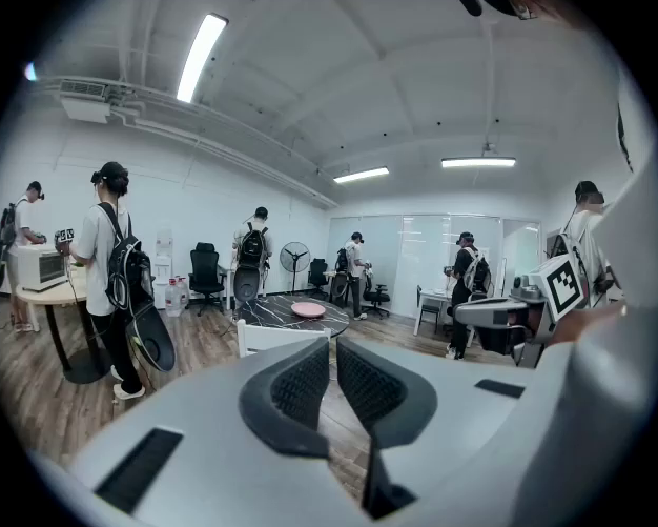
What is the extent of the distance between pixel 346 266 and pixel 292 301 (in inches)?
67.94

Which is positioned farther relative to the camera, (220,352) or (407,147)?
(407,147)

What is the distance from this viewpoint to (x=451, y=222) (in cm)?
281.4

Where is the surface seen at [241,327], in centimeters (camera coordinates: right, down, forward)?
(-33.4, 24.5, 54.0)

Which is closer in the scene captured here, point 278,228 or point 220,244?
point 220,244

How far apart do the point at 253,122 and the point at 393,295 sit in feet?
15.920

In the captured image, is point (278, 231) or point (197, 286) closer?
point (197, 286)

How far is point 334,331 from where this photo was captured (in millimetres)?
884

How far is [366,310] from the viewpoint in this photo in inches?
130.85

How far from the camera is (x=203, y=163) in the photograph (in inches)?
86.57

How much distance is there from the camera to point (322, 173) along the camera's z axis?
311.2 cm

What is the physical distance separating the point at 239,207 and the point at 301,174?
1.789 m

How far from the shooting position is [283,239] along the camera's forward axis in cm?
383.9

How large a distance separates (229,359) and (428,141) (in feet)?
14.383

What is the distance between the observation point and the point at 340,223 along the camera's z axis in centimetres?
450.7

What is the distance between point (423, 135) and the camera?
2223 mm

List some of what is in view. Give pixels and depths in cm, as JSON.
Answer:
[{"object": "pink disc", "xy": [307, 308], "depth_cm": 115.3}, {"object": "white wooden chair", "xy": [268, 336], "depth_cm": 55.4}, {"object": "round black marbled table", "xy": [265, 312], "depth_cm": 100.4}]

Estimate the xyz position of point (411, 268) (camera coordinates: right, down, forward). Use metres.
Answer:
(1.839, 0.120, 3.307)
